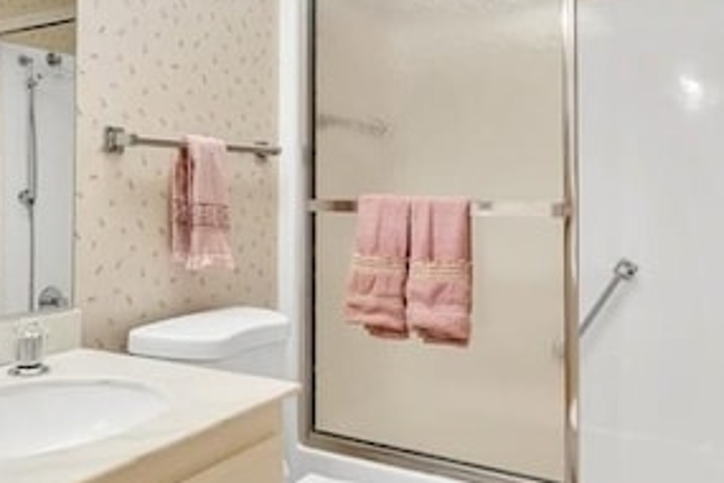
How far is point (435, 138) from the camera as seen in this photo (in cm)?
214

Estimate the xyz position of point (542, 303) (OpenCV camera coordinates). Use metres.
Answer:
(0.52, 0.18, 2.30)

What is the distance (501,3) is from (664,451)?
1599 mm

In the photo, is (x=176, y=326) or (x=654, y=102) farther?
(x=654, y=102)

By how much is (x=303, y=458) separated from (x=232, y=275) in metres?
0.60

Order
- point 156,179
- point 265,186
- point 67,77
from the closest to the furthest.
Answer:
point 67,77 → point 156,179 → point 265,186

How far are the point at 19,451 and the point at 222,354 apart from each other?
57cm

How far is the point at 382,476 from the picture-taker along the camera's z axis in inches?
82.8

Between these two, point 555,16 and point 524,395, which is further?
point 524,395

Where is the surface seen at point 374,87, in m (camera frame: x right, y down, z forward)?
(0.03, -0.47, 2.20)

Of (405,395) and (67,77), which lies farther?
(405,395)

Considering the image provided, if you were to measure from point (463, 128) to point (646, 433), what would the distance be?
1.29 meters

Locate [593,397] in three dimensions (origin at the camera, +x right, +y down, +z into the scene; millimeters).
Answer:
(767, 525, 2699)

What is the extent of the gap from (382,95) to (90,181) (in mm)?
980

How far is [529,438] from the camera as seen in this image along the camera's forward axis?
2.27 m

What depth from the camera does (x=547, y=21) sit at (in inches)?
74.7

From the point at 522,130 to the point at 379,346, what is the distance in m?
0.79

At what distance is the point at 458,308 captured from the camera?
6.11 feet

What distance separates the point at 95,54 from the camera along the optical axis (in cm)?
152

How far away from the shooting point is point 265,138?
211cm

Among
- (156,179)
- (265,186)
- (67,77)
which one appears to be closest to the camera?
(67,77)

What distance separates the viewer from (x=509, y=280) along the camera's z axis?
234cm

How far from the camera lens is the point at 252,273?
209 cm
